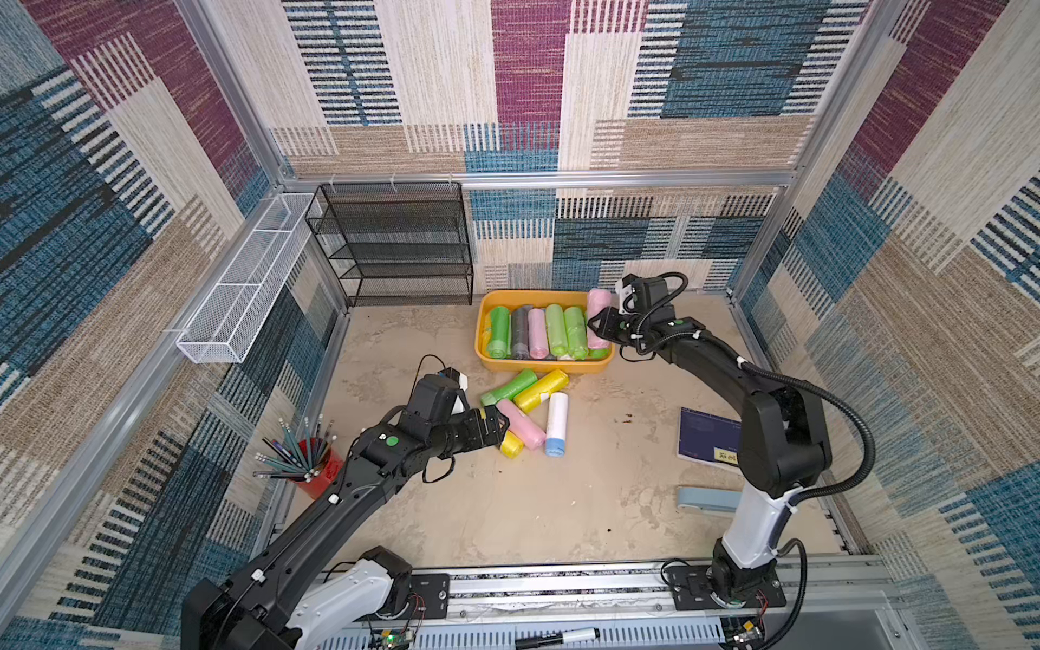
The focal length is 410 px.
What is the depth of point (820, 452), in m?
0.514
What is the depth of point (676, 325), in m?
0.700
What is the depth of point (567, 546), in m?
0.808
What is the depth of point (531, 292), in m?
1.252
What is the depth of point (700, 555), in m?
0.797
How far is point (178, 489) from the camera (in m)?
0.674
